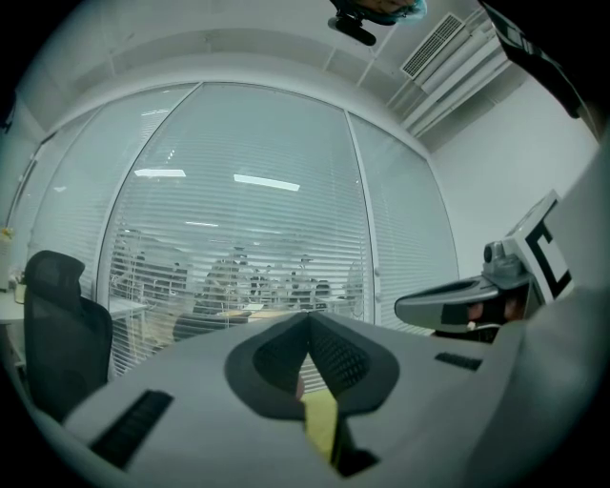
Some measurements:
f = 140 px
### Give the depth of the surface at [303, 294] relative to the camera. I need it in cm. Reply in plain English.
Measured from the camera, the surface at [303, 294] is 44.8 cm away.

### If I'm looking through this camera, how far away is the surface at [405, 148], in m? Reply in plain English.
The distance between the lens and the surface at [405, 148] is 1.018 m.

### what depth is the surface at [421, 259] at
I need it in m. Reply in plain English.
The surface at [421, 259] sits 0.686 m from the camera.

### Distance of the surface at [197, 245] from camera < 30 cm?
No

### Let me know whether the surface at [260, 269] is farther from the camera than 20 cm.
Yes

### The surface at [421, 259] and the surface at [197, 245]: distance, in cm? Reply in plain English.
A string stretched from the surface at [421, 259] to the surface at [197, 245] would measure 103.5 cm.

